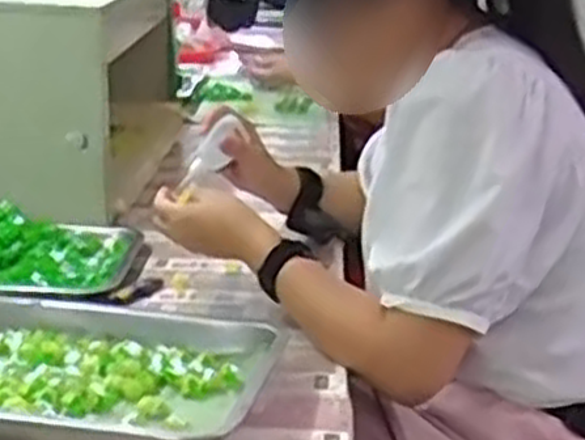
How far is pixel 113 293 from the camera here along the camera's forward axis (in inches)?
40.13

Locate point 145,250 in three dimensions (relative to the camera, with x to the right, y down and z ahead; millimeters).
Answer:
(-174, 37, 1165)

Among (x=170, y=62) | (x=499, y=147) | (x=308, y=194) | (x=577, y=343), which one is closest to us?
(x=499, y=147)

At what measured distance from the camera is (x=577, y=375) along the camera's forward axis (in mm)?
930

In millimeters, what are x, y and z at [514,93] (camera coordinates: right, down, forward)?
(189, -107, 830)

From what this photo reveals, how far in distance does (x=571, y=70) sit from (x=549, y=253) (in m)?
0.191

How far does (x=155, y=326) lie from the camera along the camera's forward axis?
922mm

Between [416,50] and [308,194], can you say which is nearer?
[416,50]

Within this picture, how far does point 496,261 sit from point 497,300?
0.038m

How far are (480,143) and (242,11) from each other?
25.8cm

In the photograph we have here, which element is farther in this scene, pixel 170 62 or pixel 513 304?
pixel 170 62

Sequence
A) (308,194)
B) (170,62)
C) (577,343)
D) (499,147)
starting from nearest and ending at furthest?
1. (499,147)
2. (577,343)
3. (308,194)
4. (170,62)

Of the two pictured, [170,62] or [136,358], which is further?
[170,62]

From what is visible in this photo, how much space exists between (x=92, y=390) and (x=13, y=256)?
322 millimetres

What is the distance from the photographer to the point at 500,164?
83.4cm

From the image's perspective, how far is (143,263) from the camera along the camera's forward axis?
114.4 cm

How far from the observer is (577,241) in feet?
2.930

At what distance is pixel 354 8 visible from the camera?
964 mm

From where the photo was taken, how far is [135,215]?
4.198 ft

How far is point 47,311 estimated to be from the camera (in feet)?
3.048

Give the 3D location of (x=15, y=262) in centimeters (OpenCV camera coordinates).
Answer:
(-30.0, 4.6, 106.1)

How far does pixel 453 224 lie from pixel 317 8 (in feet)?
0.955

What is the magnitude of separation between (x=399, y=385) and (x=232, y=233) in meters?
0.227
